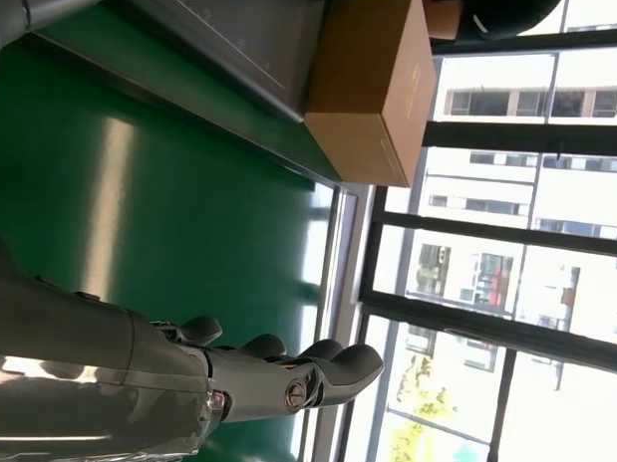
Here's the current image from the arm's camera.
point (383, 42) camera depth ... 53.7 centimeters
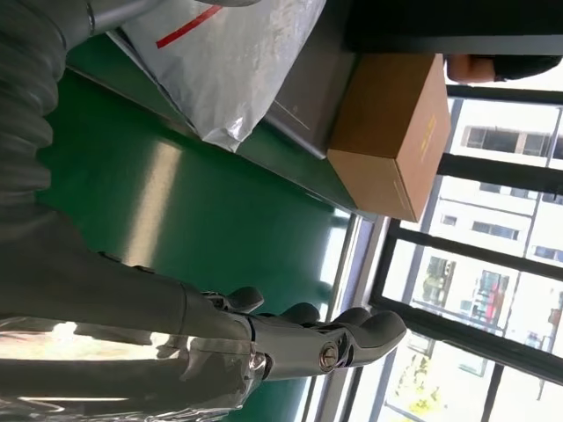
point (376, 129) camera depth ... 52.0 centimeters
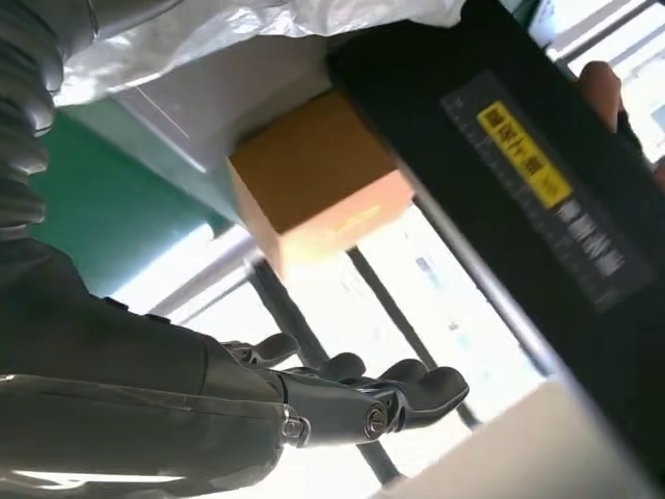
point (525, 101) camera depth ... 35.1 centimeters
